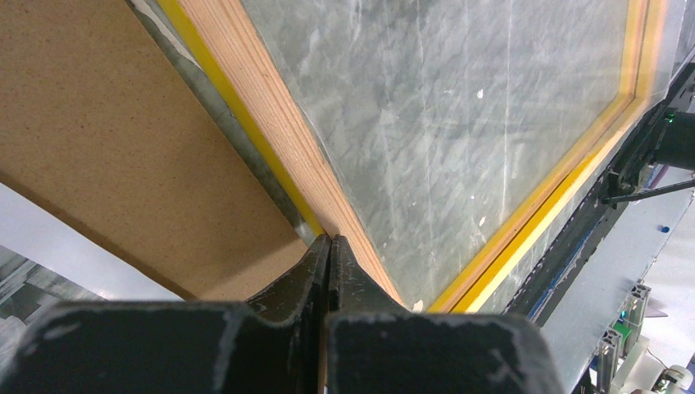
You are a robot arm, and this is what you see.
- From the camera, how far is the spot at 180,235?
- The camera is 12.6 cm from the spot at 180,235.
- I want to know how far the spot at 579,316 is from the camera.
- 52.2 cm from the camera.
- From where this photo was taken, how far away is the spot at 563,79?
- Somewhere near 26.1 cm.
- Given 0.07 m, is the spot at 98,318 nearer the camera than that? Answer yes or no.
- Yes.
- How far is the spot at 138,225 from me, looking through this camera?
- Around 11.6 cm.
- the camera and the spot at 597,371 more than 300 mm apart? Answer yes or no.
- Yes.
